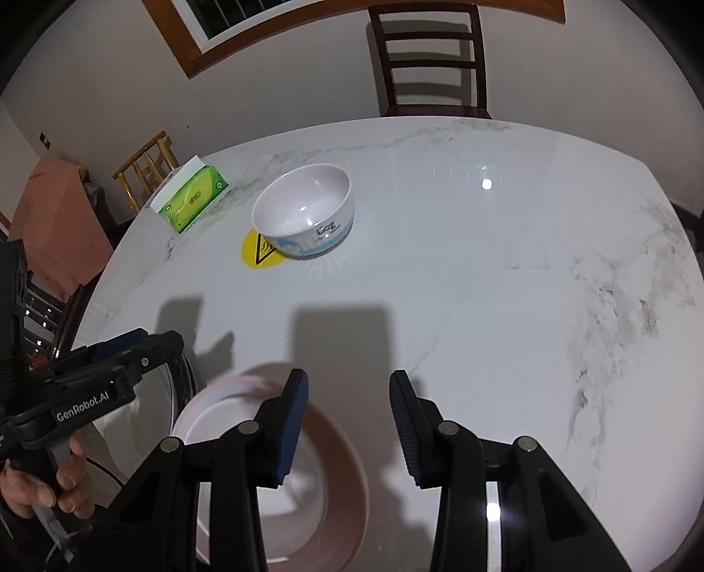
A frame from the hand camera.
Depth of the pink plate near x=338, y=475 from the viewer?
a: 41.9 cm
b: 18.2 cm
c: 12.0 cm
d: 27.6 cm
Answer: c
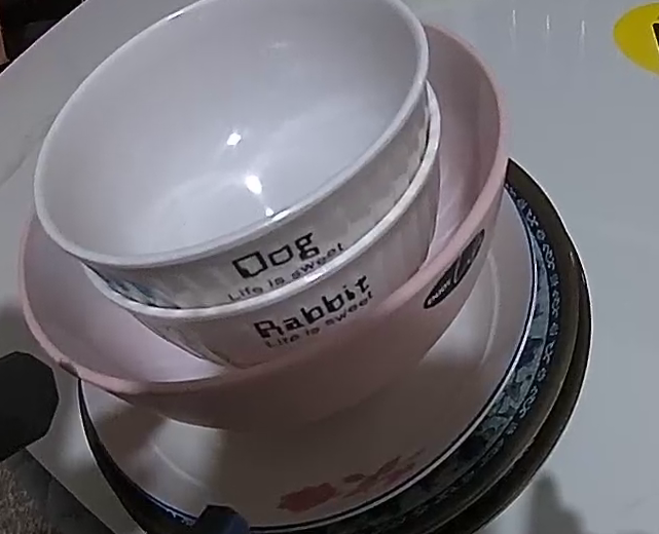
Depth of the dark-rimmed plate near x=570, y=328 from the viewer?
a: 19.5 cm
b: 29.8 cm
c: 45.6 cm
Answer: a
